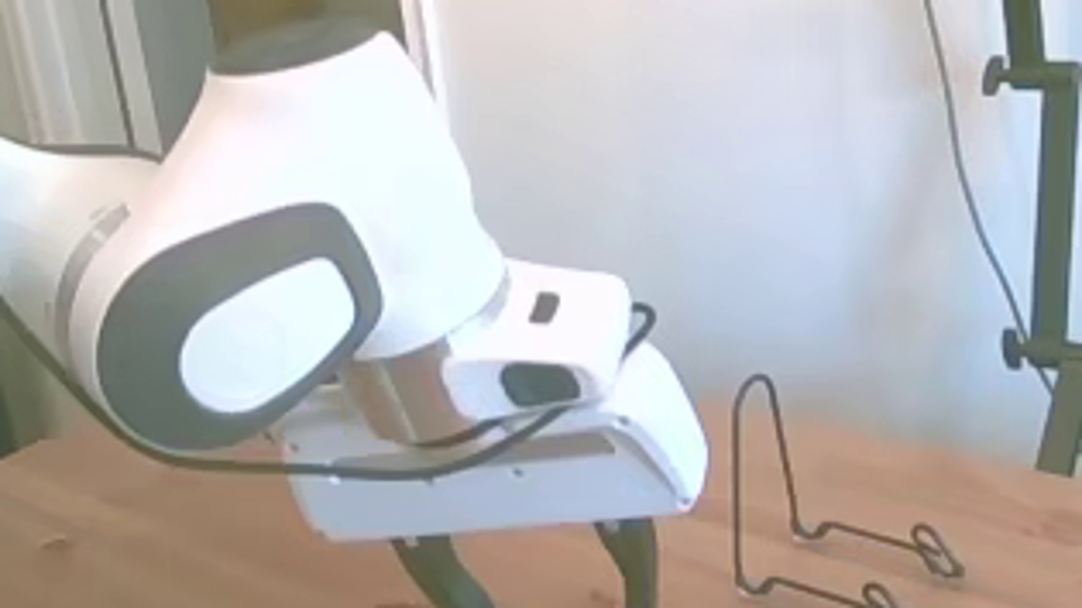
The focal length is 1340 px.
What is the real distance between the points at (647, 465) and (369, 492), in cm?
13.9
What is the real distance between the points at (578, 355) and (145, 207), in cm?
18.1
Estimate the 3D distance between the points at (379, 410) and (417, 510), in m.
0.084
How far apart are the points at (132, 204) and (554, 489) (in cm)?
22.7
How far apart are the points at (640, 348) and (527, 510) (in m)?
0.095
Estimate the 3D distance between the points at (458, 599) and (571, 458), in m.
0.127
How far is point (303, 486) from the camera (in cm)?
64.0
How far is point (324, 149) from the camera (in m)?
0.509
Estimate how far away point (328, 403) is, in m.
0.627
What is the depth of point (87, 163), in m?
0.581
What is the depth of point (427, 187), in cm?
53.2
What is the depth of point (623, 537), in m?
0.612
